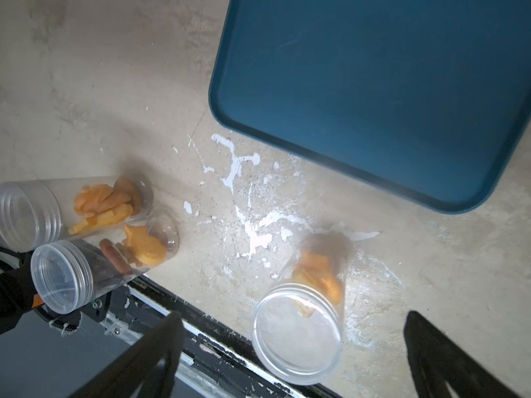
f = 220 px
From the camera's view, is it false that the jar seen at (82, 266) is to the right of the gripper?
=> yes
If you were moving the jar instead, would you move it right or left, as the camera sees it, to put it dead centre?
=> right
